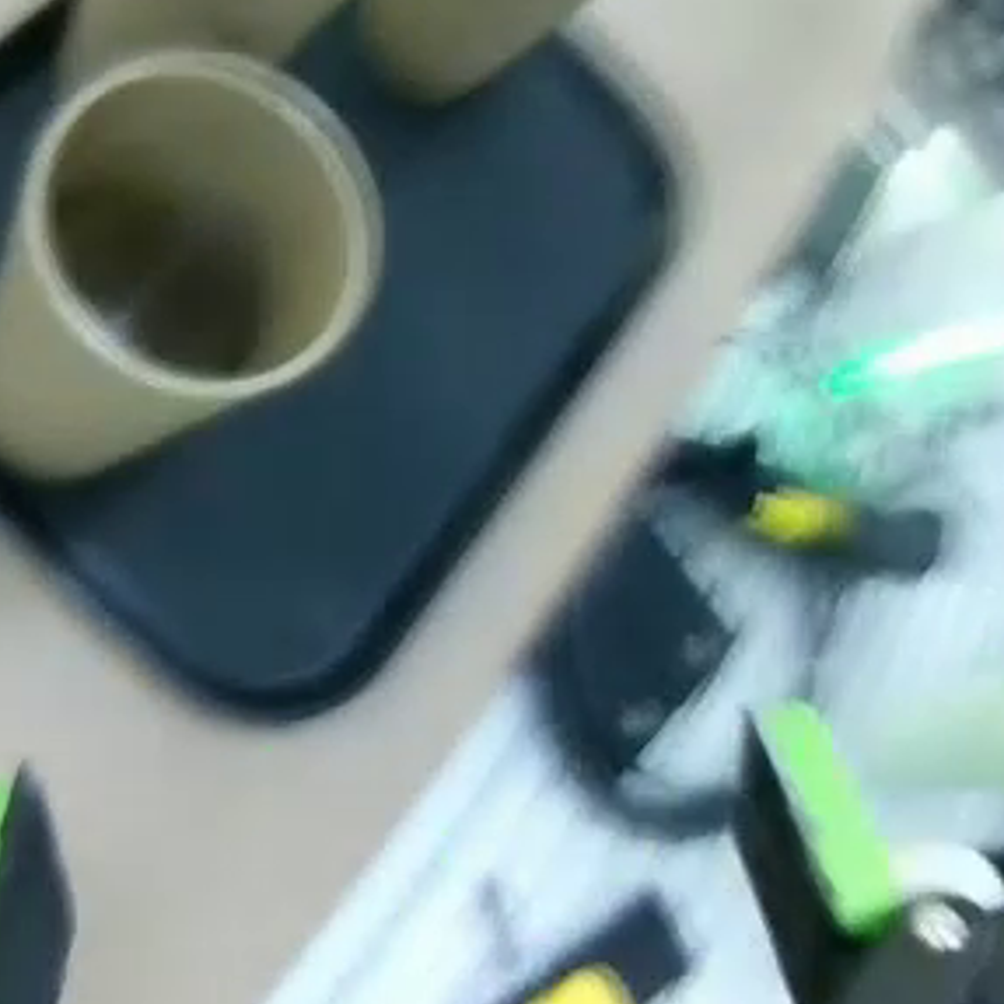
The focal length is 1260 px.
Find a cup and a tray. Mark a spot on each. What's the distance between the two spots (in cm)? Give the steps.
Cup: at (194, 257), depth ≈ 40.0 cm
Tray: at (271, 582), depth ≈ 45.9 cm
Offset across the image ≈ 11.7 cm
Depth offset = 45.9 − 40.0 = 5.9 cm
Total distance = √(offset across the image² + depth offset²) = √(11.7² + 5.9²) = 13.1 cm
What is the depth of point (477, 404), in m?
0.516
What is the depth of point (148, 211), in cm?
38.2
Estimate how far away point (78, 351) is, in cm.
28.7
